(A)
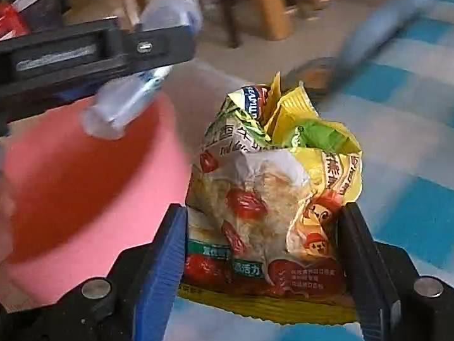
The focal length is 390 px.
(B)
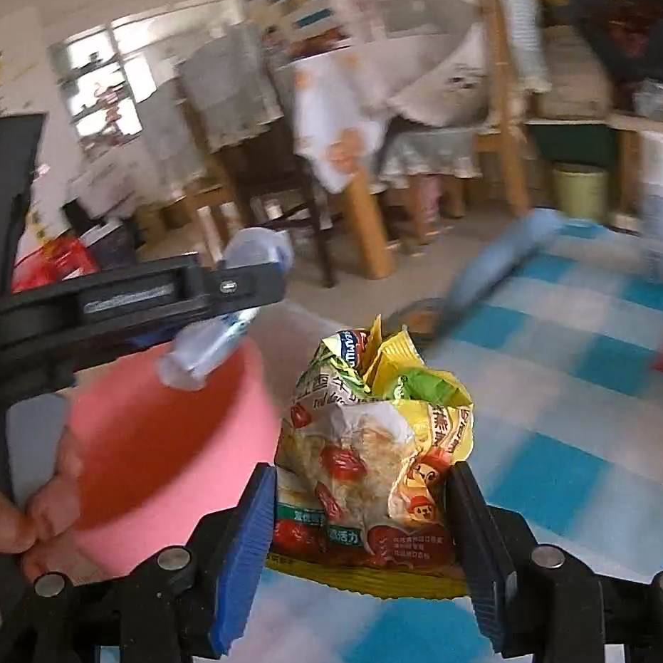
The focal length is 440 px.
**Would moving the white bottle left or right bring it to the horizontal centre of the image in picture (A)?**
right

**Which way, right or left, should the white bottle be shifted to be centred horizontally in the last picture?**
right

